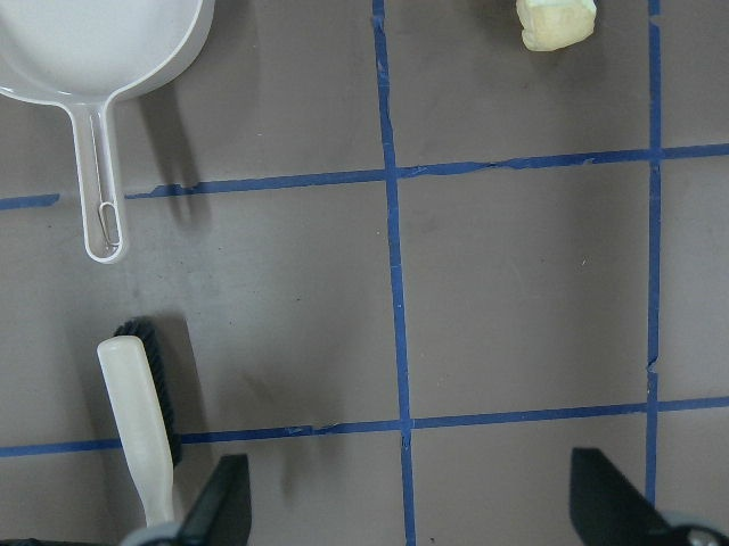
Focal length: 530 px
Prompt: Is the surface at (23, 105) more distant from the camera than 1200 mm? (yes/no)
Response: no

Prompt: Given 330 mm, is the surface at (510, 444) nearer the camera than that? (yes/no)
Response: no

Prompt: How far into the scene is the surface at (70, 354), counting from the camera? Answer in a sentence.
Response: I'd say 502 mm.

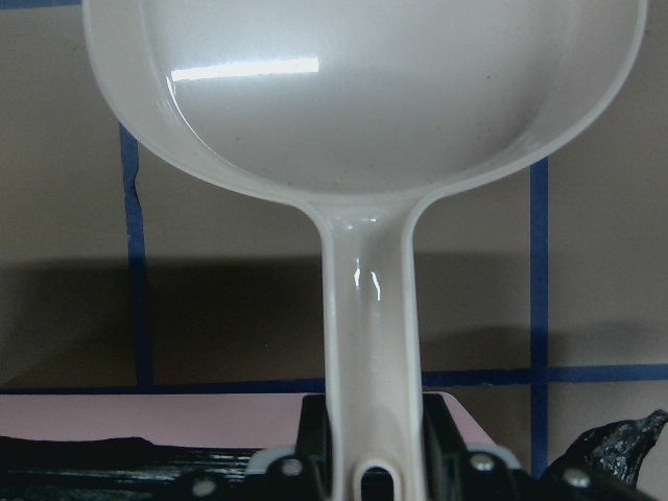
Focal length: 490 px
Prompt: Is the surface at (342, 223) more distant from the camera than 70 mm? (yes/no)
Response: yes

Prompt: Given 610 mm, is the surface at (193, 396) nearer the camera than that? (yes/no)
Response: yes

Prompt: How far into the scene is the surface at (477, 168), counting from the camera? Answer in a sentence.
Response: I'd say 221 mm.

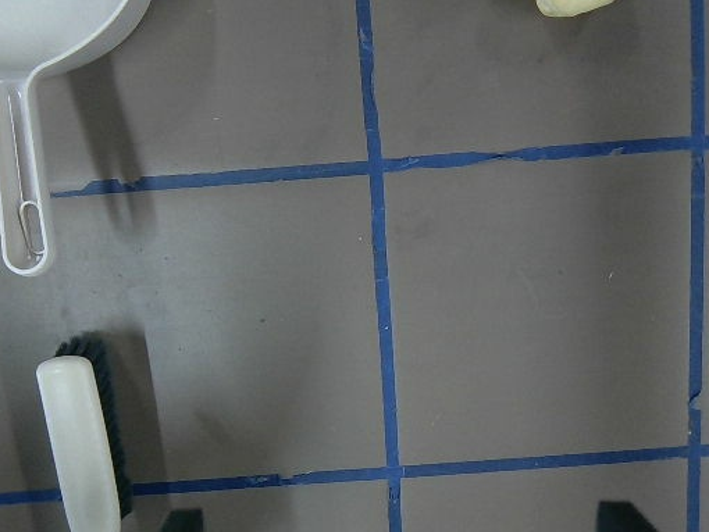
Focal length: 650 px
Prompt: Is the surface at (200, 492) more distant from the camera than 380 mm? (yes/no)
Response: yes

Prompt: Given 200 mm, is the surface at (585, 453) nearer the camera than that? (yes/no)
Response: no

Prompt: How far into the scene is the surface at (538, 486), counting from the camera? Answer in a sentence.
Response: I'd say 507 mm.

